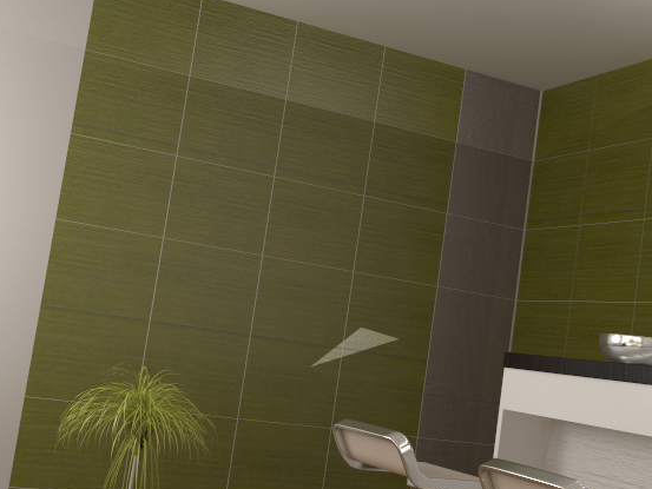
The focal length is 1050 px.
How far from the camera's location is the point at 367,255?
5.65 metres

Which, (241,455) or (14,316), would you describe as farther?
(241,455)

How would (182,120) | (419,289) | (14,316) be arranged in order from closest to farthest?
(14,316) < (182,120) < (419,289)

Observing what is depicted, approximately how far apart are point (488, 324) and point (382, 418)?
2.75 feet

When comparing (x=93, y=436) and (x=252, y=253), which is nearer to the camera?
(x=93, y=436)

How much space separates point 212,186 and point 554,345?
201 centimetres

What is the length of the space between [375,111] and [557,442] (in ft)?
8.53

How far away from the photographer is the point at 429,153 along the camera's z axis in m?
5.82

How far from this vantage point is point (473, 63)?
228 inches

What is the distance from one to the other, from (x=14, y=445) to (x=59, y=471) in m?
0.24

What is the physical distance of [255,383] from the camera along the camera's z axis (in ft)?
17.6

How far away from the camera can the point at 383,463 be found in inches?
120

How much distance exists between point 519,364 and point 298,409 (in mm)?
2153

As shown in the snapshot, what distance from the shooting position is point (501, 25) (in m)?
5.10

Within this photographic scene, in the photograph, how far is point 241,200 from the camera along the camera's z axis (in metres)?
5.38

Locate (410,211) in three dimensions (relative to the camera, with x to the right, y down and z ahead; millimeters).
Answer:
(471, -182, 5763)

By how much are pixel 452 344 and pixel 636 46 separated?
6.23ft

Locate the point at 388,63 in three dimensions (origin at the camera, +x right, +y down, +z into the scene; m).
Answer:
(0.35, -1.00, 5.74)

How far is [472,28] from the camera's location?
17.1ft

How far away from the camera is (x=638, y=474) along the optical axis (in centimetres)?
318

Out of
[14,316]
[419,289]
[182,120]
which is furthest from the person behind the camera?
[419,289]

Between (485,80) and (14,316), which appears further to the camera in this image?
(485,80)

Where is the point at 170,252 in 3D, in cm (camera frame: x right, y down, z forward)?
(-77, 4, 522)
